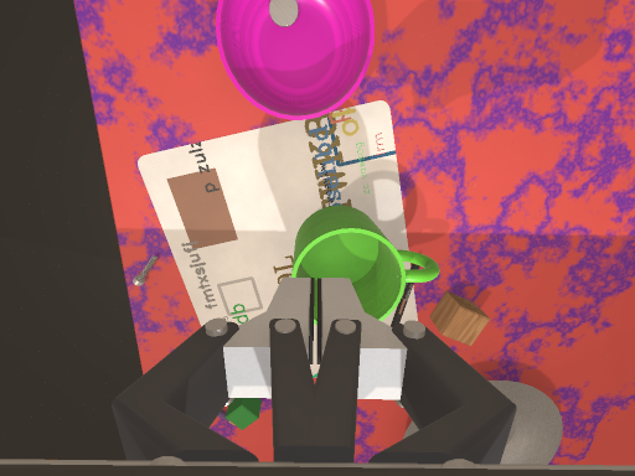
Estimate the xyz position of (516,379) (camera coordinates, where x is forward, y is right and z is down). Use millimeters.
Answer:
(344, 226, 162)

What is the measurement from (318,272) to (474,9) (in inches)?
9.69

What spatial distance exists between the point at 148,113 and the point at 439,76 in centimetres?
23.8

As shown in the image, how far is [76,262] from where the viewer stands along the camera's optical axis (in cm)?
122.8

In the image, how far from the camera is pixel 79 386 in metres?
1.416

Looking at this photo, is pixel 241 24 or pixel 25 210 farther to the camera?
pixel 25 210

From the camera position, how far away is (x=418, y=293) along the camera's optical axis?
30.5 centimetres

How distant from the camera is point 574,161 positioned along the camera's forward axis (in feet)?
0.884

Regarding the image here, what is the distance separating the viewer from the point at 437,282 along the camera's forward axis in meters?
0.302

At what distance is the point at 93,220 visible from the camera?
117.8 cm

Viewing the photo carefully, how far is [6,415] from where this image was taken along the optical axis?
1.454m

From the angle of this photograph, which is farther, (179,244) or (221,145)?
(179,244)

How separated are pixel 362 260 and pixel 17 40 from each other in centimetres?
140.8

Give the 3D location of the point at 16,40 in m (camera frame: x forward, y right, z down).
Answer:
(0.988, -0.983, -0.647)

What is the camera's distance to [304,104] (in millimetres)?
236

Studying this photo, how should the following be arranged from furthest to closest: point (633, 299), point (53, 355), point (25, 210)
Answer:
point (53, 355) → point (25, 210) → point (633, 299)

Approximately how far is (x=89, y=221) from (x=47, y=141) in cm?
30.6
